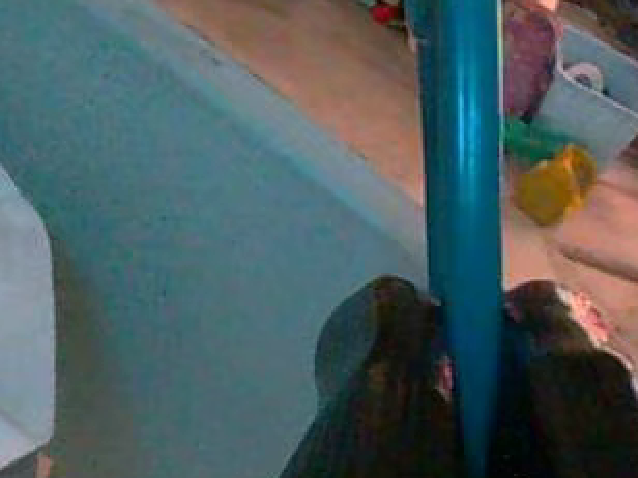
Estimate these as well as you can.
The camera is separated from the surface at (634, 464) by 6.1 cm.
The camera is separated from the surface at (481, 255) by 8.1 cm.
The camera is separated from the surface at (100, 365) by 33.4 cm.
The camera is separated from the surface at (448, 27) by 8.6 cm.
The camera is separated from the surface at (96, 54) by 29.5 cm.
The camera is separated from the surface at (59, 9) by 29.7 cm.
